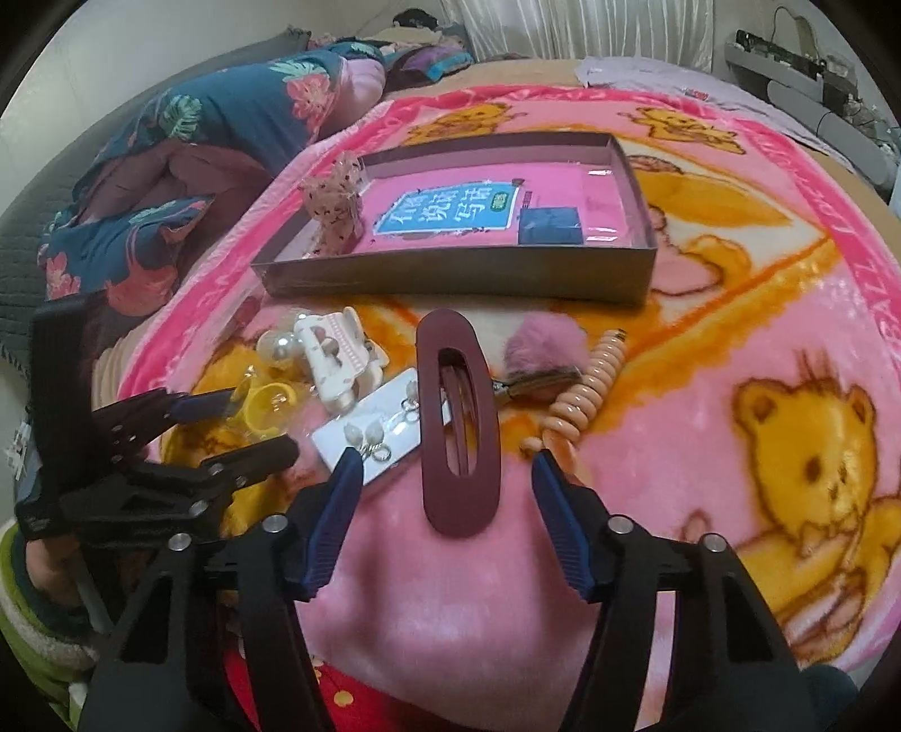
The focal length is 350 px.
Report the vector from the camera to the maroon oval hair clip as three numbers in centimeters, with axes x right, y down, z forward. (0.6, 5.3, 13.2)
